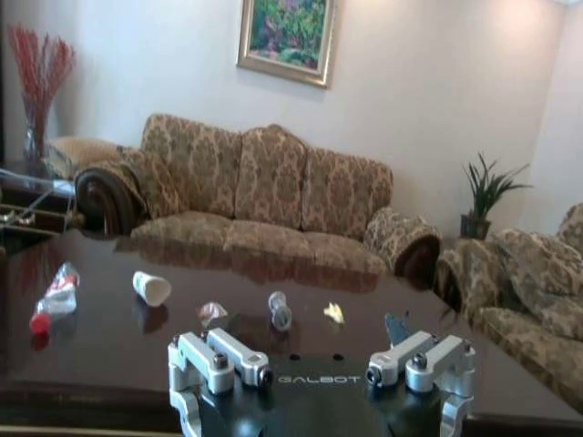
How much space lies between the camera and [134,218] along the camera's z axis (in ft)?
5.812

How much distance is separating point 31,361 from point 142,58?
2.359 metres

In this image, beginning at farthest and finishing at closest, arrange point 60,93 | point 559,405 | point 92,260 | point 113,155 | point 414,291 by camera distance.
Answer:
point 60,93 → point 113,155 → point 414,291 → point 92,260 → point 559,405

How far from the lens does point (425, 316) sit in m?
1.149

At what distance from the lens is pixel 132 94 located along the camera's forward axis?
2.484 m

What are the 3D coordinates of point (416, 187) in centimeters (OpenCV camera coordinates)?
(118.4, -26.4, 284.2)

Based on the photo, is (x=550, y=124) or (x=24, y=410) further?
(x=550, y=124)

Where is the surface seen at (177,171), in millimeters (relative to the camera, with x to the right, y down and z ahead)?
(-894, -300, 2274)

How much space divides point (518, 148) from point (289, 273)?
2.866 meters

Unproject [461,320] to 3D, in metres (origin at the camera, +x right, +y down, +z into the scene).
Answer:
(0.680, 0.293, 1.193)

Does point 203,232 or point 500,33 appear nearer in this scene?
point 203,232

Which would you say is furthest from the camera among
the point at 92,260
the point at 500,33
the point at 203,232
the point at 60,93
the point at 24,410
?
the point at 500,33

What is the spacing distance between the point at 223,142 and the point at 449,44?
7.113 ft

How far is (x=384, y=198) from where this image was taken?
249.8 cm

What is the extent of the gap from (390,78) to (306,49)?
0.793 meters

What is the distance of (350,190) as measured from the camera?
2441 mm

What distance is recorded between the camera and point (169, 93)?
251.6cm

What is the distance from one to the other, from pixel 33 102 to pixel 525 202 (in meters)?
4.421

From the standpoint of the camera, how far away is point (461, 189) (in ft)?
9.498

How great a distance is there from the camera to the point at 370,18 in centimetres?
261.6

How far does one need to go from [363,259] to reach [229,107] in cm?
152.1

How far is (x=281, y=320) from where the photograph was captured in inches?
34.35

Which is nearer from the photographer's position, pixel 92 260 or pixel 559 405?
pixel 559 405
